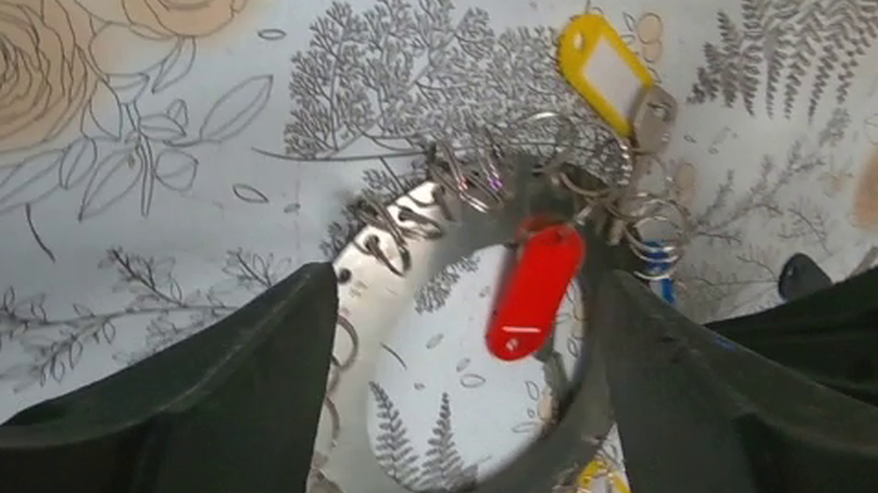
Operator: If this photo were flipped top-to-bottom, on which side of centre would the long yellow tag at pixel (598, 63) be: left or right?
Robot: right
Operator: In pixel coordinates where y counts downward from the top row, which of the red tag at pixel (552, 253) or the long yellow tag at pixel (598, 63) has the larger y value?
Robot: the red tag
